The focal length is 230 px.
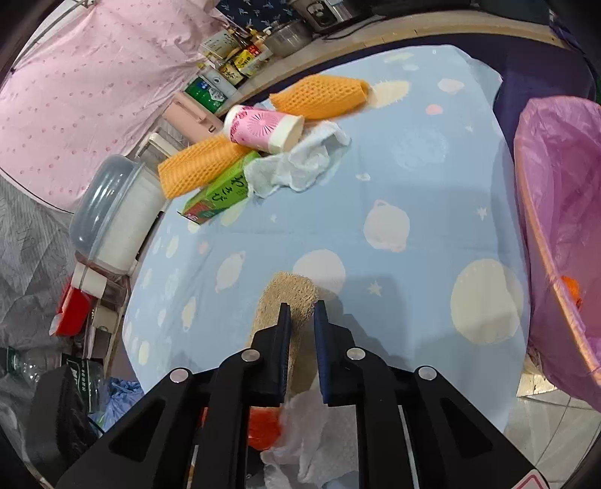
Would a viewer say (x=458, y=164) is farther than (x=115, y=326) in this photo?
No

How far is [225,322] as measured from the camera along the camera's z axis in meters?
0.21

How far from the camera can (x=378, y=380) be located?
0.06 meters

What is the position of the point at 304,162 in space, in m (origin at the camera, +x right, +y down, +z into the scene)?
(0.002, -0.087, 0.211)

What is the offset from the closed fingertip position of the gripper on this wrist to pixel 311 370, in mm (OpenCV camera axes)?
(5, 37, 4)

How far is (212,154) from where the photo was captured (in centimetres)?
27.7

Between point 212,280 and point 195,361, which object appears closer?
point 195,361

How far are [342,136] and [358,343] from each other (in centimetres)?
19.0

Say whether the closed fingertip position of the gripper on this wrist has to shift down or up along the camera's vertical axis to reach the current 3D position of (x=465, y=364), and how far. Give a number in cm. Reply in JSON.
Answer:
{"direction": "down", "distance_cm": 2.3}

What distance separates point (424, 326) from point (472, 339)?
31mm

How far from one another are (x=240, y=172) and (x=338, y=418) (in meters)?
0.25

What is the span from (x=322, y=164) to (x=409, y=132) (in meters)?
0.09

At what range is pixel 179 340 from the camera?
0.24 meters

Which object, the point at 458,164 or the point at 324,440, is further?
the point at 458,164

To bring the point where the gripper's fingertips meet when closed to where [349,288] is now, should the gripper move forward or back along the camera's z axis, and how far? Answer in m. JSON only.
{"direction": "forward", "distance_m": 0.023}

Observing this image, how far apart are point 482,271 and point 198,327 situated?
26.1 cm

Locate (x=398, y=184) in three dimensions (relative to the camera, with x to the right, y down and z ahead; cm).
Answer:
(7.5, -5.3, 16.5)

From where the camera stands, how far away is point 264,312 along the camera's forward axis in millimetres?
156

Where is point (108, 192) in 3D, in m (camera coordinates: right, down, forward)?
(-0.646, -0.202, 0.555)

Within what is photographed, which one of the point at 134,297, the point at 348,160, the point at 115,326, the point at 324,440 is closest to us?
the point at 324,440

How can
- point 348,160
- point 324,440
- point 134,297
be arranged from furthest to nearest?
1. point 134,297
2. point 348,160
3. point 324,440

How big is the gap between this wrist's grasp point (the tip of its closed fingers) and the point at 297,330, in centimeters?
1.0

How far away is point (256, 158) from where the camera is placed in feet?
0.81

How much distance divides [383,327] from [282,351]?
0.235 ft

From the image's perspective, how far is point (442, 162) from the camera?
0.15m

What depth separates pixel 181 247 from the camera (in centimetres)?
35.1

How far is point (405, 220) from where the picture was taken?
0.15m
